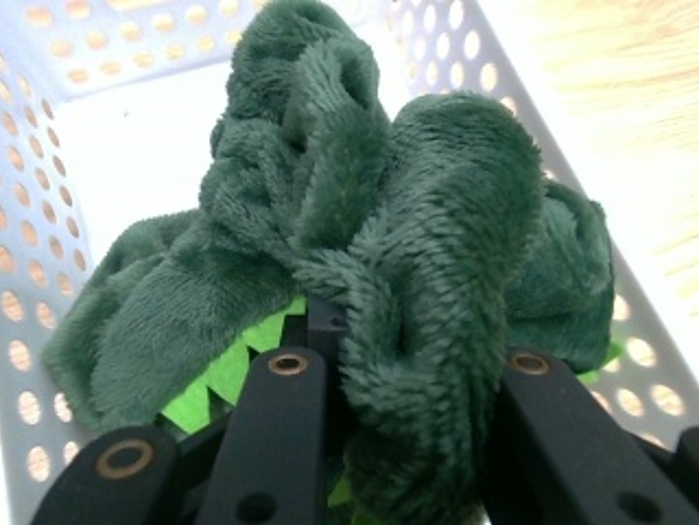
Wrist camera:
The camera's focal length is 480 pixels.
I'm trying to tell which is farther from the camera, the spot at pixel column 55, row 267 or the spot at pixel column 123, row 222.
The spot at pixel column 123, row 222
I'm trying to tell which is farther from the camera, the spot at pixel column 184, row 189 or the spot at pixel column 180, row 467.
The spot at pixel column 184, row 189
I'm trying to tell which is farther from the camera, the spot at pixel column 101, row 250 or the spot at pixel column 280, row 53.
The spot at pixel column 101, row 250
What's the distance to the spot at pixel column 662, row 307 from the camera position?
126 mm
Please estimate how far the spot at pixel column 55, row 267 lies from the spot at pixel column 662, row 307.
184 mm
